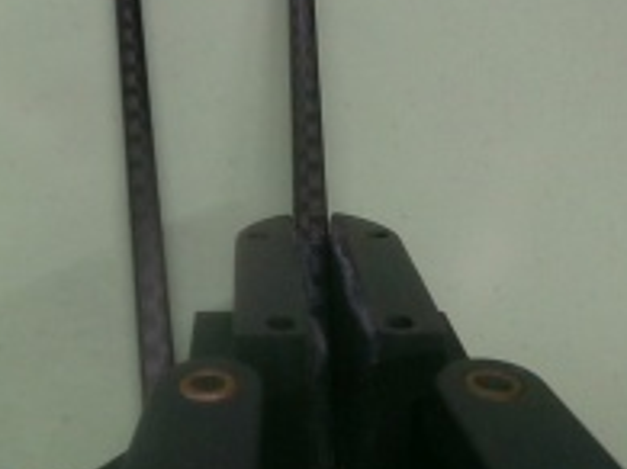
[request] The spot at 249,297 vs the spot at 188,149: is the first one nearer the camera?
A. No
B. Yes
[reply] B.
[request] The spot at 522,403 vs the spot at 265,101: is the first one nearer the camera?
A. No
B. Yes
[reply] B.
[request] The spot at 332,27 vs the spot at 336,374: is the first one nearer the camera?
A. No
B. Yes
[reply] A.
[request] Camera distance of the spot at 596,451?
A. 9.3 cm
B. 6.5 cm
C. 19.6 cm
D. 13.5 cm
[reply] B.
